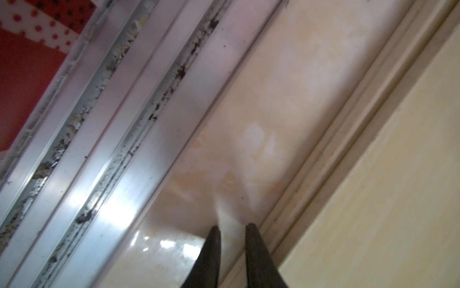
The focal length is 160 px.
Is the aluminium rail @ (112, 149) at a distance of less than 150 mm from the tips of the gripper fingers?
Yes.
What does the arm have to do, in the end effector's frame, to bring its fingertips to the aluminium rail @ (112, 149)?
Measured from the fingertips in the gripper frame, the aluminium rail @ (112, 149) lies 68 mm to the left, 44 mm up and 17 mm forward.
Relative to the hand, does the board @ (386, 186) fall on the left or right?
For alignment with the board @ (386, 186), the direction of travel is right.
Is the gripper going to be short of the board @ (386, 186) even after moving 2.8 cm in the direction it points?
No.
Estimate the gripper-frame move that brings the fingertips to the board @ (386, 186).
Measured from the fingertips in the gripper's frame, the board @ (386, 186) lies 95 mm to the right, 20 mm up and 15 mm forward.
